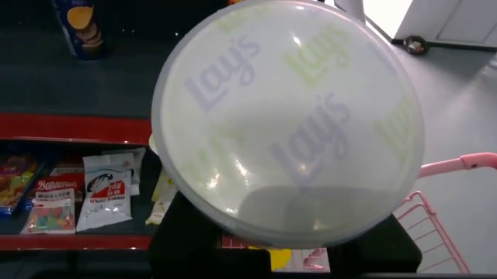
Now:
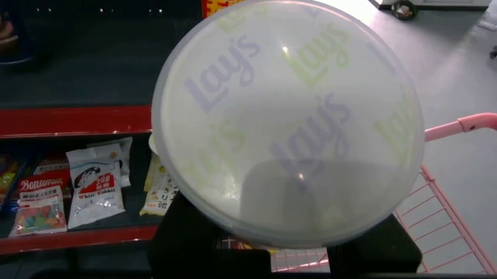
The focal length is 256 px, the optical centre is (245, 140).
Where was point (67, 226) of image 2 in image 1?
[76, 229]
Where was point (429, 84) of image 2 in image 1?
[438, 118]
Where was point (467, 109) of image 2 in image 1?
[477, 147]
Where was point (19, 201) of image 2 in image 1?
[33, 200]
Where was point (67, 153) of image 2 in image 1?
[84, 158]
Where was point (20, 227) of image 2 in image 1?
[32, 225]
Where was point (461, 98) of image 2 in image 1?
[470, 136]
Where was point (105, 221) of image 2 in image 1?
[112, 227]
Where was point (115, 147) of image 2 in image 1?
[128, 156]
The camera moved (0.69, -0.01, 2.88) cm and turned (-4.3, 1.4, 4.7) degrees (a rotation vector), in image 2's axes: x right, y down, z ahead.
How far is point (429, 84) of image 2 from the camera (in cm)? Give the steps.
In image 1: (438, 118)
Lens distortion: small
Corrected for the turn = (438, 118) rotated by (4.3, -1.4, -4.7) degrees = (427, 84)
Parallax in x = 427 - 429 = -2 px, too small to triangulate
Depth ≈ 203.5 cm
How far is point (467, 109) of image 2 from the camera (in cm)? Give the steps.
In image 1: (477, 147)
Lens distortion: small
Corrected for the turn = (477, 147) rotated by (4.3, -1.4, -4.7) degrees = (466, 109)
Parallax in x = 466 - 467 = -1 px, too small to triangulate
Depth ≈ 184.5 cm
